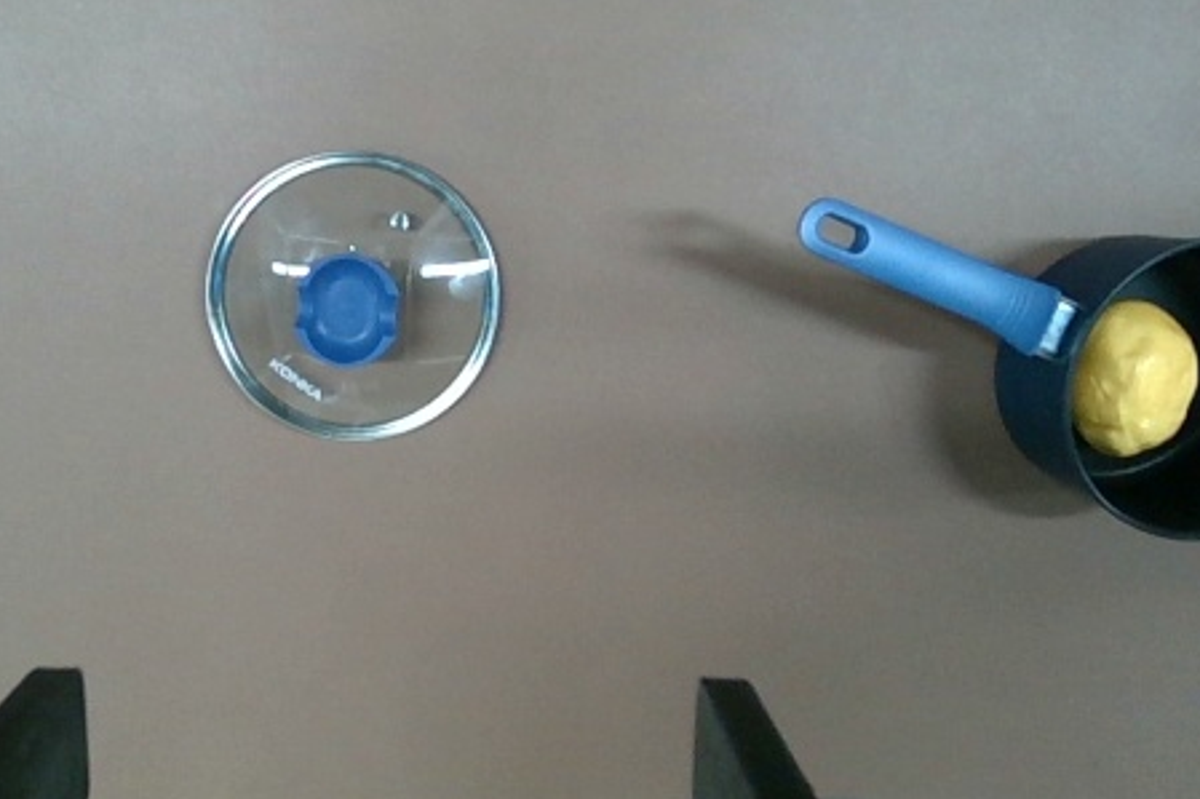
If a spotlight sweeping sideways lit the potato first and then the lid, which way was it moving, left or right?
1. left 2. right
1. left
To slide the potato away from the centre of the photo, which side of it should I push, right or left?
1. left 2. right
1. left
